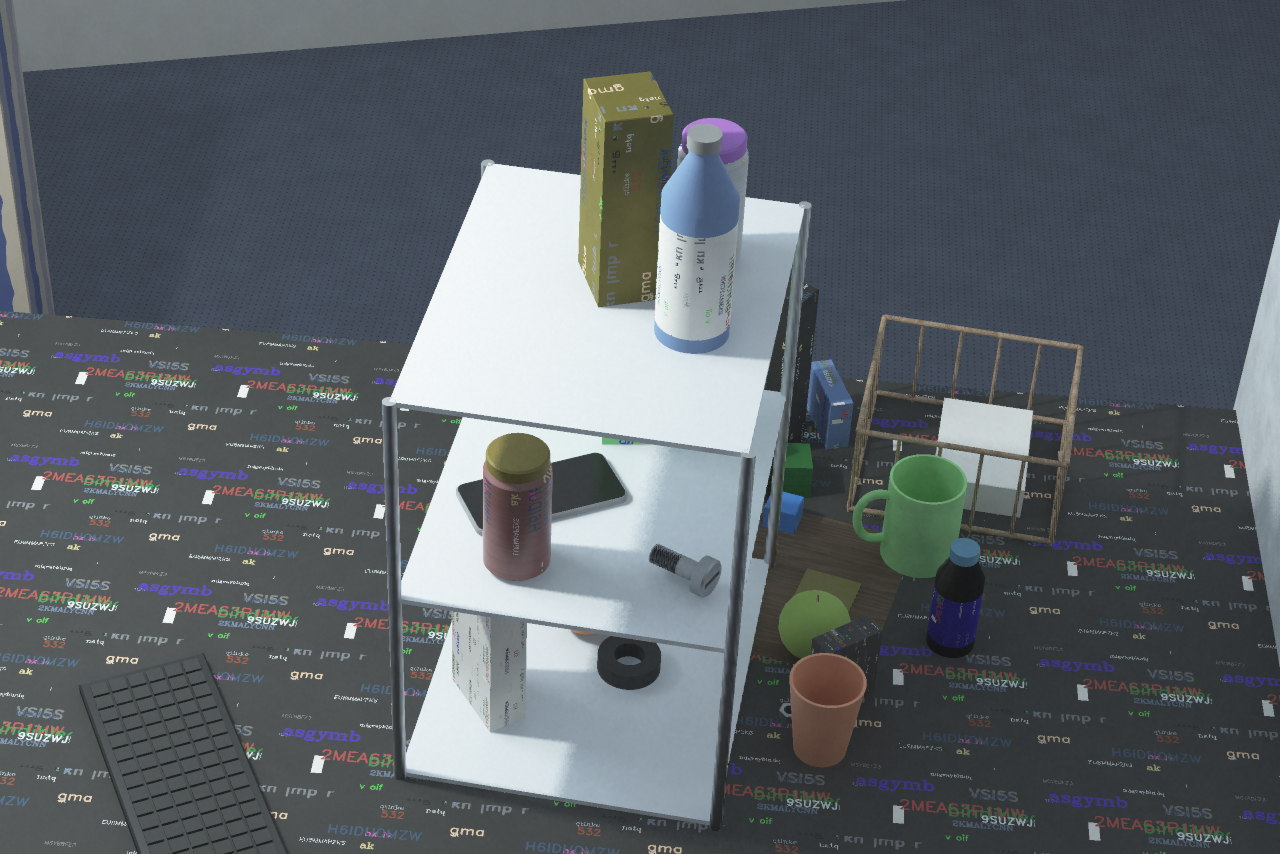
The depth at the bolt near (689,569) is 7.6 feet.
Of the box near (829,405) and the jar near (517,507), the one sitting further away is the box.
The spot at pixel (899,129) appears at a camera distance of 16.0 feet.
In this photo, of the cup near (824,706) and the spot at pixel (23,335), the more distant one is the spot at pixel (23,335).
The distance from the camera to the spot at pixel (702,644) is 7.5 feet.
The depth at the spot at pixel (145,785) is 7.9 feet.
From the viewpoint of this photo, the spot at pixel (1092,54) is 16.9 feet away.
